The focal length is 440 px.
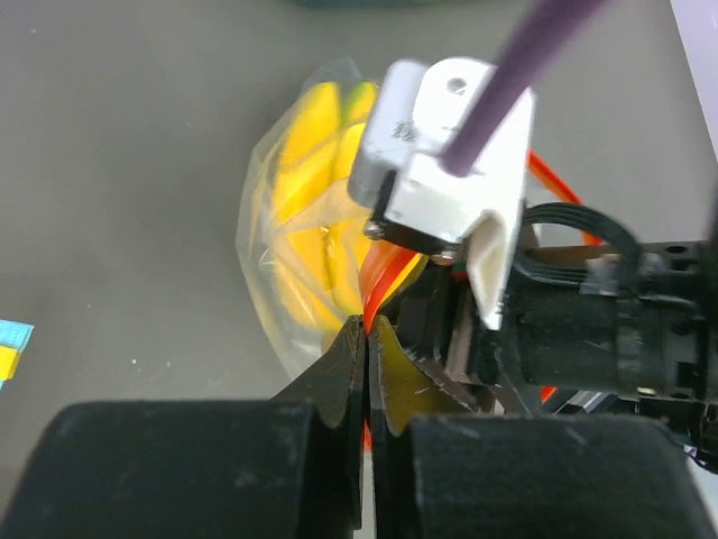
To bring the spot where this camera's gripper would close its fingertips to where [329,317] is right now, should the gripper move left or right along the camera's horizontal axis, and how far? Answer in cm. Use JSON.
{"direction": "left", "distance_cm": 2.6}

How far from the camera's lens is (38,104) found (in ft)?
0.876

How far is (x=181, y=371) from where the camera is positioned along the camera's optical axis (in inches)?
11.80

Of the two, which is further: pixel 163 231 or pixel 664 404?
pixel 664 404

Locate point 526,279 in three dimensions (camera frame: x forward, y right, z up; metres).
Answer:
(0.162, 0.060, -0.003)

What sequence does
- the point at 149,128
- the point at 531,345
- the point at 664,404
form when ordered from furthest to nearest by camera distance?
the point at 664,404, the point at 149,128, the point at 531,345

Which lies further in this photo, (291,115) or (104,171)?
(291,115)

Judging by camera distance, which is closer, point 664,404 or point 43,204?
point 43,204

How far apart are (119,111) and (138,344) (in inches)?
6.03

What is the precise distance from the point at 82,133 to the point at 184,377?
0.172m

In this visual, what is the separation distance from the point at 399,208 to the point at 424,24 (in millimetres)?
321

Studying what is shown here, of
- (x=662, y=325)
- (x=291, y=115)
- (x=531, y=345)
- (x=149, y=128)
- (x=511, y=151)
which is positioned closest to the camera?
(x=511, y=151)

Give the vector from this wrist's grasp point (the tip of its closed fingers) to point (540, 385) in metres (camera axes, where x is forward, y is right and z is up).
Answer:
(0.026, 0.070, -0.027)

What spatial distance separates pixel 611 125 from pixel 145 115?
445 millimetres

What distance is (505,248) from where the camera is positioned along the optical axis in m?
0.140

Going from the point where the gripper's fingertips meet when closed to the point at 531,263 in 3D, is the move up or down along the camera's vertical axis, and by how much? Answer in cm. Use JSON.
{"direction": "up", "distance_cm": 2.2}

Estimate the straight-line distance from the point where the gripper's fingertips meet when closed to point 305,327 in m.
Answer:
0.173

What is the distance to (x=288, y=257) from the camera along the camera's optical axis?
12.09 inches

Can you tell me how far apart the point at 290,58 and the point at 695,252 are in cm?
28.9

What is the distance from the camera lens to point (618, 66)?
46.3 centimetres

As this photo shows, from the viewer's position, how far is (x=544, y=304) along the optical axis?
0.518 ft

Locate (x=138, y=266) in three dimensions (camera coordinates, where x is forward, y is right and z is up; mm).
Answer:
(289, -150, 2)

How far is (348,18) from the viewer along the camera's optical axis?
0.344 m

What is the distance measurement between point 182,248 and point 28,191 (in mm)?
94

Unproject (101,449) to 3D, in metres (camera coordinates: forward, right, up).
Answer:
(0.033, -0.020, -0.013)

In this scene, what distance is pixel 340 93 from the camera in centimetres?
33.2

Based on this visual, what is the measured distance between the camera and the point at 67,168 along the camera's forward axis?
0.896ft
